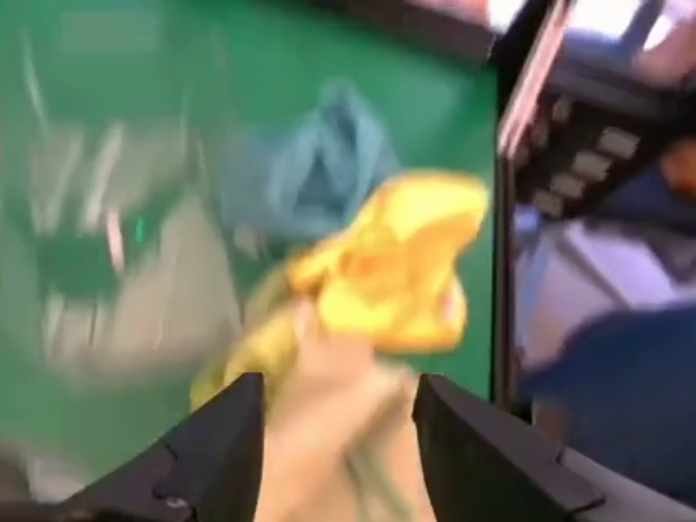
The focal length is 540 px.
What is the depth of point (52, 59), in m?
0.50
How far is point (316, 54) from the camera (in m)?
0.57
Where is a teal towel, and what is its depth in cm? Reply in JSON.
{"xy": [301, 173], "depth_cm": 40.2}
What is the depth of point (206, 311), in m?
0.43
